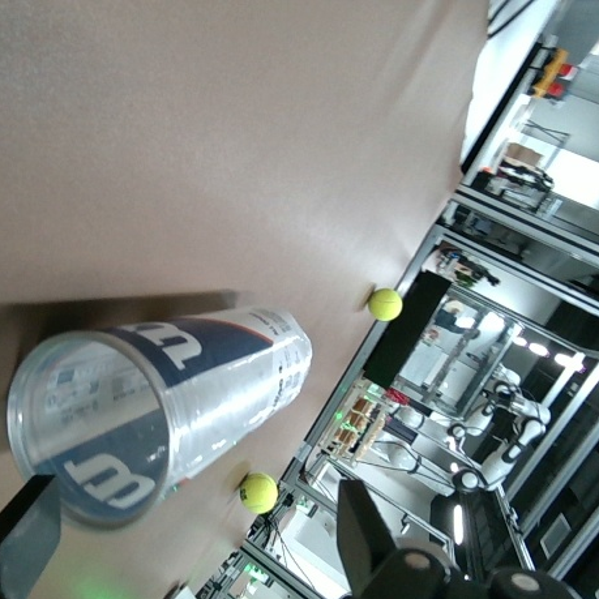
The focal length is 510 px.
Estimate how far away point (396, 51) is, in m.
0.38
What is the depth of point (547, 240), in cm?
126.8
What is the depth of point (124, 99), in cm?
16.9
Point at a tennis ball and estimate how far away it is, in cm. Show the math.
Pixel: (257, 490)
Opposite edges: (258, 473), (258, 513)
Span in the image = 513 - 473 = 40 px
Real span ≈ 7.0 cm
Depth = focal length * real span / span in the image = 510 * 7.0 / 40 = 89.2 cm
